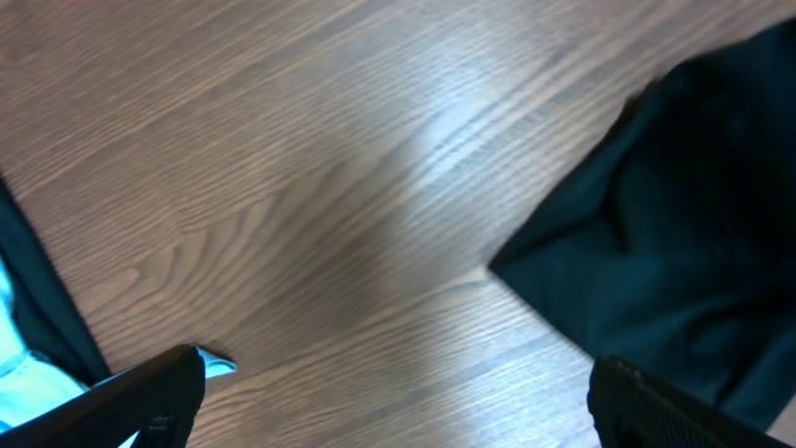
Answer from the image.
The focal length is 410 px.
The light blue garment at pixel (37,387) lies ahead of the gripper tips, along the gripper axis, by 14.9 centimetres.
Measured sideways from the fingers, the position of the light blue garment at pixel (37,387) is 27.7 centimetres to the left.
